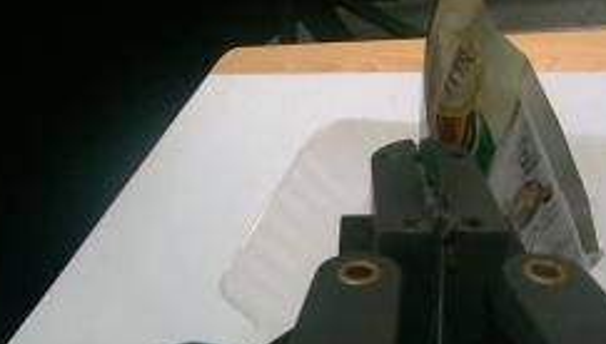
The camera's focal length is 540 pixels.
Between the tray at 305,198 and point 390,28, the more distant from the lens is point 390,28.
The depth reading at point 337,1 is 1.586 m.
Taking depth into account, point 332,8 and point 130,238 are 1.242 m apart.
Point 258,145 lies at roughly 0.544 m from the camera.
